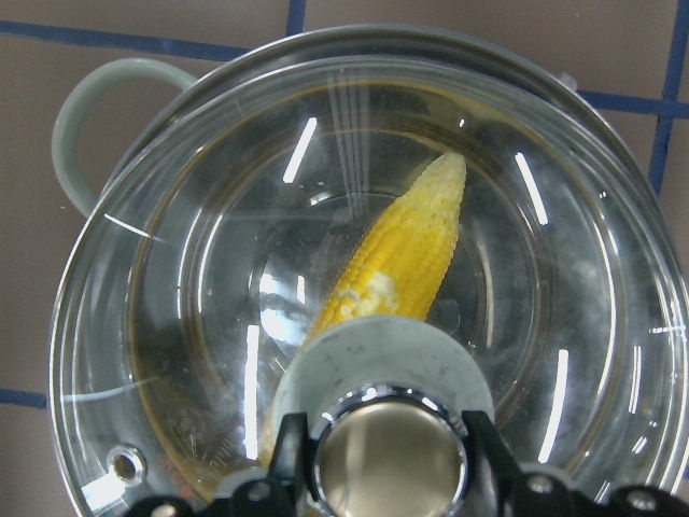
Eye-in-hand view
(1) Find the depth of the point at x=618, y=337. I need it in metres.
Solution: The point at x=618, y=337 sits about 0.212 m away.
(2) Camera-to-point at x=266, y=254 range? I need it in metres.
Solution: Somewhere near 0.272 m.
(3) distance camera the point at x=599, y=187
I need it in metres.
Solution: The depth is 0.198 m.
(4) Estimate the distance between the camera and the point at x=355, y=95. I need it in metres.
Solution: Maybe 0.206 m.
(5) Given the point at x=398, y=290 and the point at x=285, y=29, return the one closer to the camera.
Solution: Looks like the point at x=398, y=290.
(6) In this picture, how far from the camera is the point at x=250, y=31? I need it in metres.
Solution: I'd estimate 0.310 m.
(7) Distance between the point at x=266, y=254 and the point at x=599, y=187 please
I need it in metres.
Solution: About 0.165 m apart.
